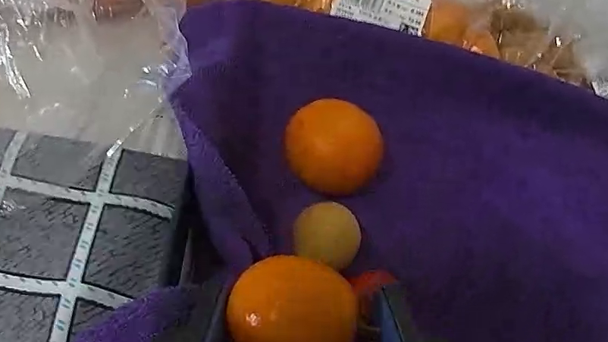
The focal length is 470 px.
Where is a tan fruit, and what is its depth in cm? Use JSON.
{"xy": [326, 235], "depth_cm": 15.2}
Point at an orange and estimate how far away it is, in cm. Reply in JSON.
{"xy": [292, 315], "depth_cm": 10.1}
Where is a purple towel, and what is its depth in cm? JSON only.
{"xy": [506, 260], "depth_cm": 18.5}
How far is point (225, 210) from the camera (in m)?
0.146
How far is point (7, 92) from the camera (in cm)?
17.1
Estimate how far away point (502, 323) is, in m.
0.164
